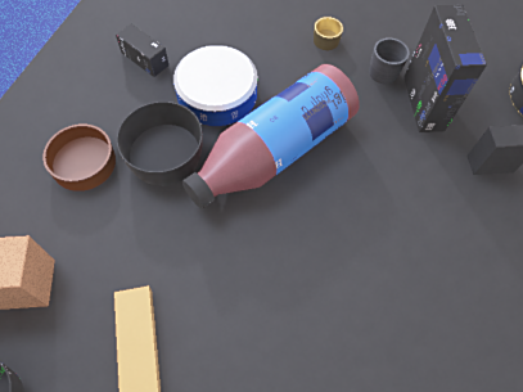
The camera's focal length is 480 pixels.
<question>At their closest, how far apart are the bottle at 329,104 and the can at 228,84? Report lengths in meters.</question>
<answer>0.019 metres.</answer>
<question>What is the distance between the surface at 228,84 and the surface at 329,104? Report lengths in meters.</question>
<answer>0.105 metres.</answer>
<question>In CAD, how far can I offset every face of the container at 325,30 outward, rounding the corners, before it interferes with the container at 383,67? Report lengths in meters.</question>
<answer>0.043 metres.</answer>
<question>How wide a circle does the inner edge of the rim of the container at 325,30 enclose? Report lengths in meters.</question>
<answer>0.029 metres.</answer>
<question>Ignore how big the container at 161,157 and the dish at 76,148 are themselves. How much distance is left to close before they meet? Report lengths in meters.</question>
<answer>0.009 metres.</answer>
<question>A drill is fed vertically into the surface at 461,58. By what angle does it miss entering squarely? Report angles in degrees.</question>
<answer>2°.</answer>
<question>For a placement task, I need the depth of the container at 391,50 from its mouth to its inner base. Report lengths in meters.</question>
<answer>0.033 metres.</answer>
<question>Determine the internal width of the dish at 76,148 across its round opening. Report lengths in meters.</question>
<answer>0.059 metres.</answer>
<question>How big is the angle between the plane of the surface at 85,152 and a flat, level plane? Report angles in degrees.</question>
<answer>0°.</answer>
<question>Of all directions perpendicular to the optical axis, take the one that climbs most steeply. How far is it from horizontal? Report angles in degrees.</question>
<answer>26°.</answer>
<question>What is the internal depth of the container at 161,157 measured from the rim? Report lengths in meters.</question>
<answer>0.032 metres.</answer>
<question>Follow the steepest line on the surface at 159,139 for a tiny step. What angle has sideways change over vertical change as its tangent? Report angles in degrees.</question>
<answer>90°.</answer>
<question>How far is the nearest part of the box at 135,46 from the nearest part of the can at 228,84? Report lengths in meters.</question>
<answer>0.026 metres.</answer>
